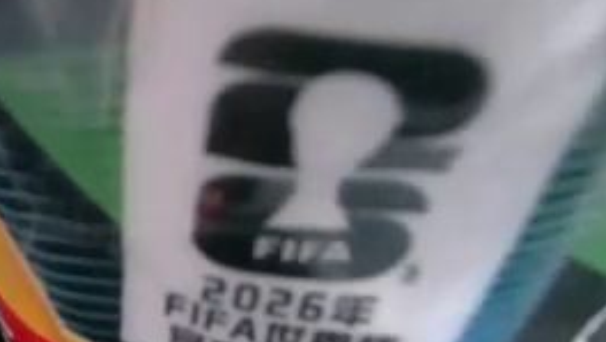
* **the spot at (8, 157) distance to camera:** 41mm.
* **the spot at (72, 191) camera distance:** 42mm.
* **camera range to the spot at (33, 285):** 47mm.
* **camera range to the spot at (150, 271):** 44mm.
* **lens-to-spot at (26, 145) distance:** 40mm.
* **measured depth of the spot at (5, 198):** 43mm.
